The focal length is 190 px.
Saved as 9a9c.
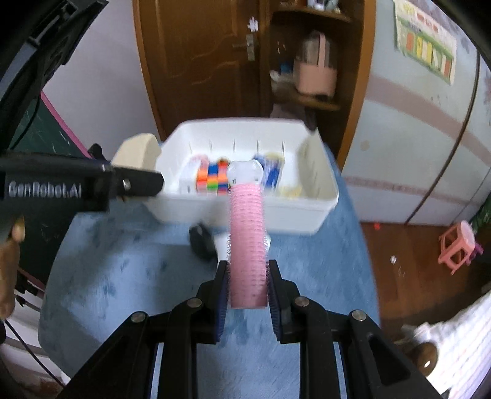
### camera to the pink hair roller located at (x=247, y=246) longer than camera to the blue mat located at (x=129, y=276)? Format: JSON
{"answer": false}

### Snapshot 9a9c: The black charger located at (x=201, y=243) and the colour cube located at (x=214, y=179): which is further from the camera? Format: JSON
{"answer": "colour cube"}

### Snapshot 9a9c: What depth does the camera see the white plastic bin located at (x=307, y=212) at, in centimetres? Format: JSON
{"answer_cm": 24.5}

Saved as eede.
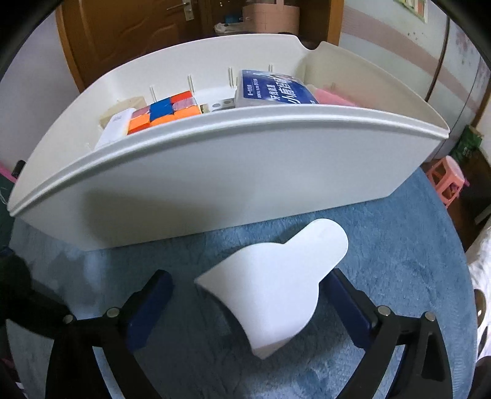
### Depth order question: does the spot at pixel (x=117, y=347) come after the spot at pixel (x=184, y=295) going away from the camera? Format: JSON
{"answer": false}

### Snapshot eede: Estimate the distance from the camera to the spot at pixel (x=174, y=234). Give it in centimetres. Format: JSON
{"answer_cm": 11.5}

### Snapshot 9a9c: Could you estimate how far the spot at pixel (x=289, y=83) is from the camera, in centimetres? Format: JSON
{"answer_cm": 83.6}

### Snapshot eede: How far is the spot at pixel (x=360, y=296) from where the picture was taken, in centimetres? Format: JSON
{"answer_cm": 7.5}

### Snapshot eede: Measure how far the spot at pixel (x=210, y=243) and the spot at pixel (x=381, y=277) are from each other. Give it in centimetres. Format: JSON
{"answer_cm": 12.1}

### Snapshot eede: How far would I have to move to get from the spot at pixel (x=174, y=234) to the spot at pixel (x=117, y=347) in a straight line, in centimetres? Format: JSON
{"answer_cm": 8.0}

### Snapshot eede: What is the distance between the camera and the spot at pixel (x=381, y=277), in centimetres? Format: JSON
{"answer_cm": 10.3}

